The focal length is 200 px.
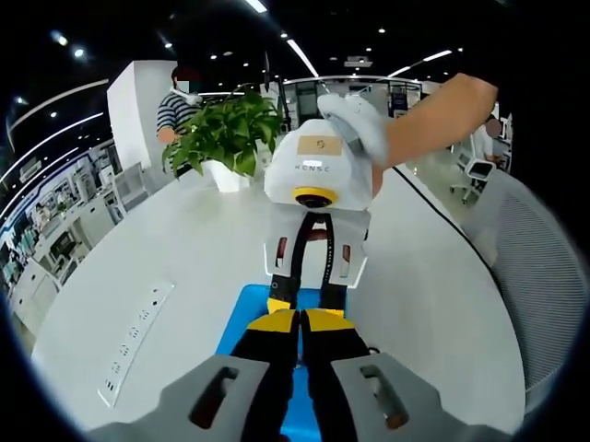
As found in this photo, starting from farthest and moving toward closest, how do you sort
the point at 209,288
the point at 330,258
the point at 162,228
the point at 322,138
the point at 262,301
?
the point at 162,228, the point at 209,288, the point at 262,301, the point at 330,258, the point at 322,138

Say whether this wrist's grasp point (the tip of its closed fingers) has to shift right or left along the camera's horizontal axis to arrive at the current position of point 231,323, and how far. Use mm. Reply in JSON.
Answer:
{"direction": "left", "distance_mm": 75}

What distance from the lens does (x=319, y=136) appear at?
0.106m

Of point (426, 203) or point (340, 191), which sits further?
point (426, 203)

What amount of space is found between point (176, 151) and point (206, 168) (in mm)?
135

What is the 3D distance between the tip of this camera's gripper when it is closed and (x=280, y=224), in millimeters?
80

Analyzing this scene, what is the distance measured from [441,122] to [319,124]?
0.568 feet

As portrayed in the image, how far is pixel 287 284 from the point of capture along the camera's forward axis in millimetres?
159

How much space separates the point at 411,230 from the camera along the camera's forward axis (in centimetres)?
34.2

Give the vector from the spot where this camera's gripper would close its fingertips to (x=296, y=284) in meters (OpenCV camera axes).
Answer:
(-0.006, -0.006, 0.043)

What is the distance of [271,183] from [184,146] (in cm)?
48.7

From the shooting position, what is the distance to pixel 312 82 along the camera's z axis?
16.125 feet

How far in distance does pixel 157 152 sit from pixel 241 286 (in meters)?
3.013

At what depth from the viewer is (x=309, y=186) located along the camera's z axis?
4.23 inches

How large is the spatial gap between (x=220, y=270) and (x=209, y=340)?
0.137 meters

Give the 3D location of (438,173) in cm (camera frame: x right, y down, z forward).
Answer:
(231.0, -79.7, 255.3)

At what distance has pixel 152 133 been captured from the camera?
205.8 centimetres

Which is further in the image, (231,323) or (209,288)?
(209,288)

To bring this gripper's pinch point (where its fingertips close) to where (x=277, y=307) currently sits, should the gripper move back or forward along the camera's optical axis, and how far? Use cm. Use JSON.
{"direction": "forward", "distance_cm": 4.0}

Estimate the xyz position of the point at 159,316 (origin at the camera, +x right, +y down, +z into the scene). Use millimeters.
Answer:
(-231, 157, 232)

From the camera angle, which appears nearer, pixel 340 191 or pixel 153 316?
pixel 340 191

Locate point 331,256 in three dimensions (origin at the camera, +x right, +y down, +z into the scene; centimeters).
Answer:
(2.7, 2.9, 15.6)

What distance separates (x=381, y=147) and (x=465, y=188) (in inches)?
117.39

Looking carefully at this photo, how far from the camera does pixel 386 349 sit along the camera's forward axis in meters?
0.172

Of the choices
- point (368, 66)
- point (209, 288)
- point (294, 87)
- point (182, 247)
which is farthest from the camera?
point (294, 87)

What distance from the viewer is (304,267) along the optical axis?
307 mm

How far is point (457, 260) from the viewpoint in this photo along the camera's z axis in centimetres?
25.3
